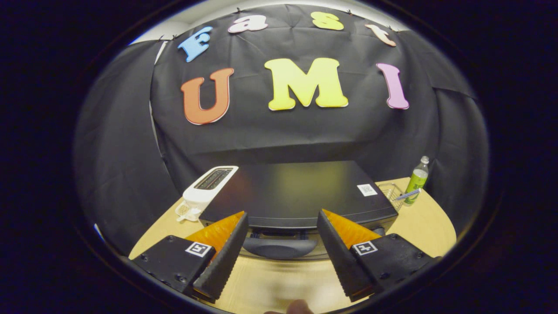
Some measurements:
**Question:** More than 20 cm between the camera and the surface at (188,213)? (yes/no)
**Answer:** Yes

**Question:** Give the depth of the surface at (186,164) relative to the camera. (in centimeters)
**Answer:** 61.8 cm

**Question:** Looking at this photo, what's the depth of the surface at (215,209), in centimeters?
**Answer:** 19.5 cm

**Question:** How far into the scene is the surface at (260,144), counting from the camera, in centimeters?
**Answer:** 56.2 cm

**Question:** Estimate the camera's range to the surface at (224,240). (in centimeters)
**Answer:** 8.2 cm

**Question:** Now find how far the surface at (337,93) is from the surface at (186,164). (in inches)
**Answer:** 32.7 in

